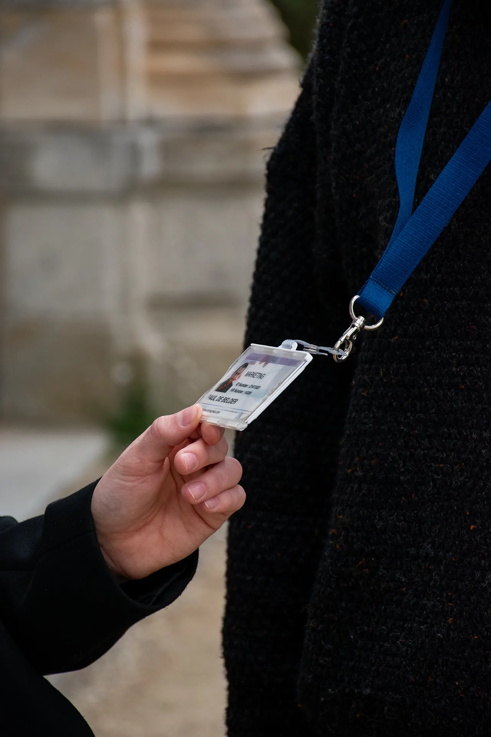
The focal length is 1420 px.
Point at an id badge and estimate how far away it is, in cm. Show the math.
Location: (251, 385)
Opposite edges: (201, 421), (305, 351)
Apparent size = sqrt((305 - 201)**2 + (421 - 351)**2) = 125 px
True size ~ 7.1 cm
Depth = focal length * true size / apparent size = 1420 * 7.1 / 125 = 80.7 cm
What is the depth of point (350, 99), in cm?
86.3
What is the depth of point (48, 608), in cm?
85.9
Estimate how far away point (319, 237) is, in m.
0.912
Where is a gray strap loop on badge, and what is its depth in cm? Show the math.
Location: (313, 349)
Opposite edges: (282, 342), (347, 355)
Apparent size = sqrt((347 - 282)**2 + (355 - 342)**2) = 66 px
True size ~ 3.9 cm
Depth = focal length * true size / apparent size = 1420 * 3.9 / 66 = 83.9 cm
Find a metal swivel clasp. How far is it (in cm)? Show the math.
Location: (352, 333)
Opposite edges: (336, 362), (358, 294)
Apparent size = sqrt((358 - 336)**2 + (362 - 294)**2) = 71 px
True size ~ 4.1 cm
Depth = focal length * true size / apparent size = 1420 * 4.1 / 71 = 82.0 cm
